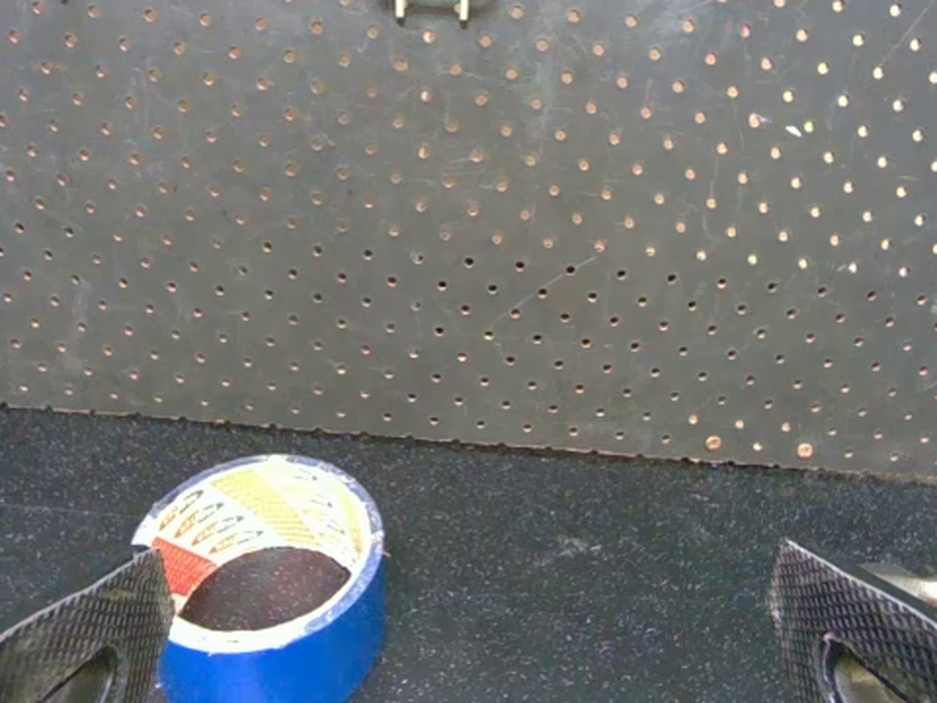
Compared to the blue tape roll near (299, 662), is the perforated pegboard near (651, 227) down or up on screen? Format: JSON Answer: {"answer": "up"}
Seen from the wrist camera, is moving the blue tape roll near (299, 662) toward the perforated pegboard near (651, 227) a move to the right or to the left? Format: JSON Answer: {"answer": "right"}
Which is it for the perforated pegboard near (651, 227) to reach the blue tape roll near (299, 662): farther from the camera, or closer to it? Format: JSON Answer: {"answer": "closer"}
